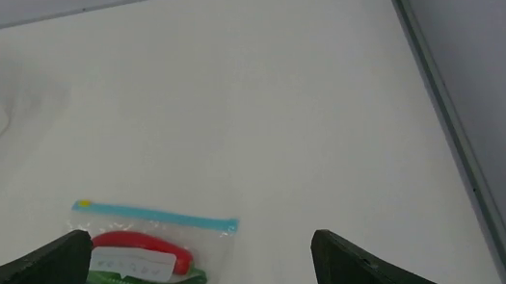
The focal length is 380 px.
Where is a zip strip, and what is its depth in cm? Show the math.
Pixel: (156, 215)
Edge pixels: (72, 206), (237, 226)
Size in pixels = √((237 - 72)² + (226 - 206)²) = 166 px
Physical size ≈ 23.2 cm
Depth = focal length · physical size / size in pixels = 380 · 23.2 / 166 = 53.1 cm
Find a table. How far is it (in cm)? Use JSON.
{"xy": [306, 95], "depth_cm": 54.1}
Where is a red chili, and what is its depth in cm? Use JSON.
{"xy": [142, 242], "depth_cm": 45.7}
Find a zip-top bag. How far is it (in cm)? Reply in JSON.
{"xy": [153, 283], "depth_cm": 43.2}
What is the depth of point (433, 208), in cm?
44.4
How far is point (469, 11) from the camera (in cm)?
45.7
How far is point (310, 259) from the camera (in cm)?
44.2
